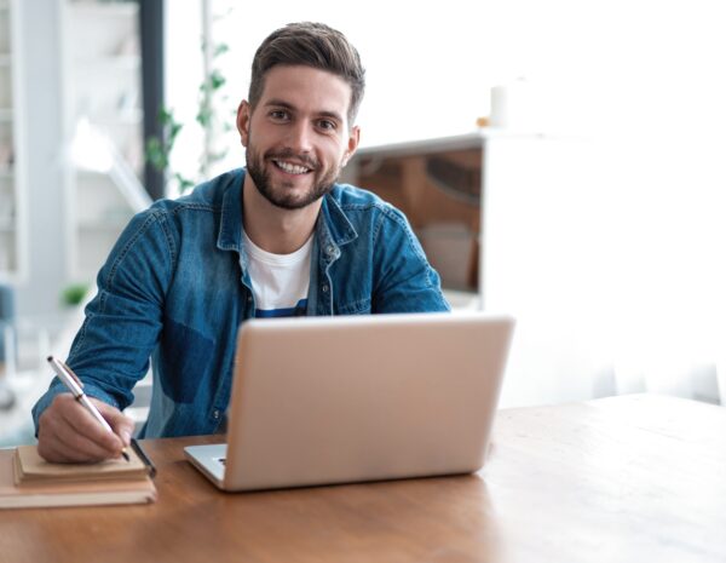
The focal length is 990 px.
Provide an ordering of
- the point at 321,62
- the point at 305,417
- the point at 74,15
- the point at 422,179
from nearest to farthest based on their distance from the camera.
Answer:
the point at 305,417 < the point at 321,62 < the point at 422,179 < the point at 74,15

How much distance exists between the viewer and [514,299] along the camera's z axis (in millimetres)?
2854

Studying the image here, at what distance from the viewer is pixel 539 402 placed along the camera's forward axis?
9.53 ft

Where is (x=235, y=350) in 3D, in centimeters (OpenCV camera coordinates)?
(-21, 12, 165)

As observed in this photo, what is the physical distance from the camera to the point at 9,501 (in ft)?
3.40

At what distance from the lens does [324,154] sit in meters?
1.67

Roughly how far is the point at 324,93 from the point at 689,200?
1115 mm

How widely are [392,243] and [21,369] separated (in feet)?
17.0

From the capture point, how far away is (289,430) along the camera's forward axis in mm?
1062

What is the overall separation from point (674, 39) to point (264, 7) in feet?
7.98

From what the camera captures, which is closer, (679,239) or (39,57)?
(679,239)

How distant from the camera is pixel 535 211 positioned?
284cm

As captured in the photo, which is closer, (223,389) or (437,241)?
(223,389)

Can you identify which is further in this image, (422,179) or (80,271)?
(80,271)

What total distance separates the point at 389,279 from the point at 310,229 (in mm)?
167

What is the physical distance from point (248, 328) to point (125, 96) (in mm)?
6197

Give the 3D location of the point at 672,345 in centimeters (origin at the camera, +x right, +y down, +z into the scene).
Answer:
(76, 16, 244)

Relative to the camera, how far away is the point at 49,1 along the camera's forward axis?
6840mm

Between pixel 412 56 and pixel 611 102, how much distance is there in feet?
3.80

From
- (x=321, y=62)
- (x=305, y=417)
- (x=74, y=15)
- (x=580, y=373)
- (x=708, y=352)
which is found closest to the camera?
(x=305, y=417)

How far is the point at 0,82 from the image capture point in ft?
22.6

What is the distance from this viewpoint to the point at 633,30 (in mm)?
2486

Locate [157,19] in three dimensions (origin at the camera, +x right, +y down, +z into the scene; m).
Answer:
(-1.32, -1.68, 6.36)
